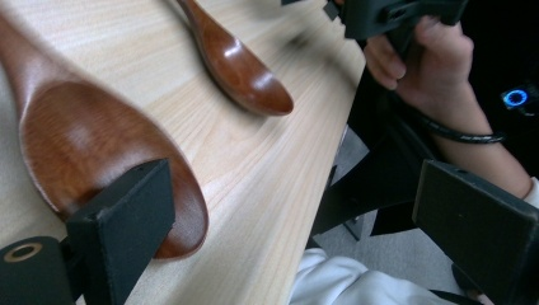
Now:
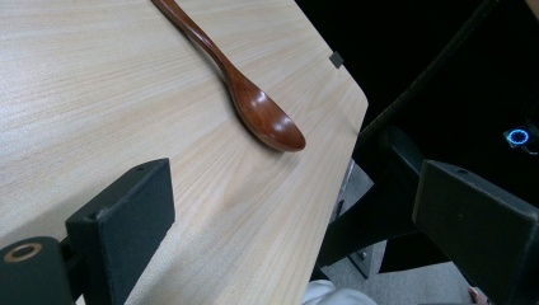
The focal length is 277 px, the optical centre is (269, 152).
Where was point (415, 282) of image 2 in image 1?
[404, 242]
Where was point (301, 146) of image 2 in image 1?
[289, 110]
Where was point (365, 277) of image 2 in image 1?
[357, 239]
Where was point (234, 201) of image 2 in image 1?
[203, 180]
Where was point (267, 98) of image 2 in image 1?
[247, 50]
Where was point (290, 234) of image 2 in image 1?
[275, 215]
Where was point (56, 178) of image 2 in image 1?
out of view
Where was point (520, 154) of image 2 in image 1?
[516, 115]
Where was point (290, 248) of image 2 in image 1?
[275, 232]
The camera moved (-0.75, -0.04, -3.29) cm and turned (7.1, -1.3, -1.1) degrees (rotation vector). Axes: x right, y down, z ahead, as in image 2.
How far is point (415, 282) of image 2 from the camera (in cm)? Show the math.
In image 1: (404, 242)
Lens distortion: small
Corrected for the turn = (404, 242) rotated by (-7.1, 1.3, 1.1) degrees = (417, 286)
Parallax in y = 286 - 282 = 4 px, too small to triangulate
Estimated depth ~ 162.9 cm
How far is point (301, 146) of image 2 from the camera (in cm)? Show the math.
In image 1: (289, 110)
Lens distortion: small
Corrected for the turn = (289, 110) rotated by (-7.1, 1.3, 1.1) degrees = (296, 145)
Parallax in x = 296 - 301 = -5 px, too small to triangulate
Estimated depth ~ 19.6 cm
